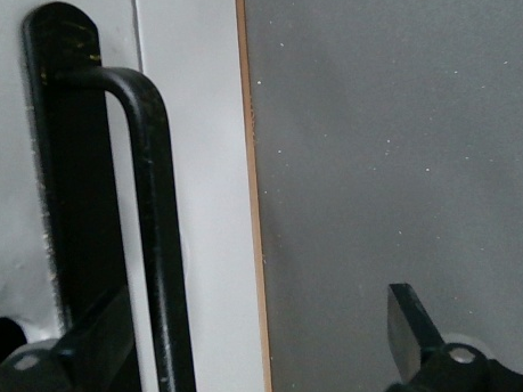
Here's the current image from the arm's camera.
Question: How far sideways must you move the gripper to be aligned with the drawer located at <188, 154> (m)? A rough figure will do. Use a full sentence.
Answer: Measured left/right from the fingertips, the drawer located at <188, 154> sits 0.04 meters to the left.

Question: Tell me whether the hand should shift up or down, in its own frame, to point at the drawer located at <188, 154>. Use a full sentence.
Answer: In the end effector's frame, pointing straight at the drawer located at <188, 154> requires the gripper to move up.

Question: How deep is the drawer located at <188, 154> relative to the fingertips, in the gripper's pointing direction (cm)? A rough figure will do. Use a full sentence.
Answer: Counting only the direction the gripper points, the drawer located at <188, 154> is ahead of the jaw tips by 6 centimeters.

